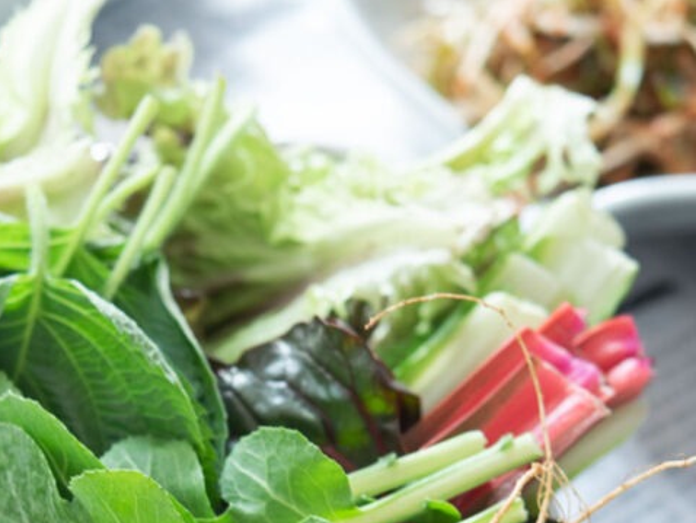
Tell me the distance between the camera and the swiss chard leaf located at <321, 392>.

0.549 metres

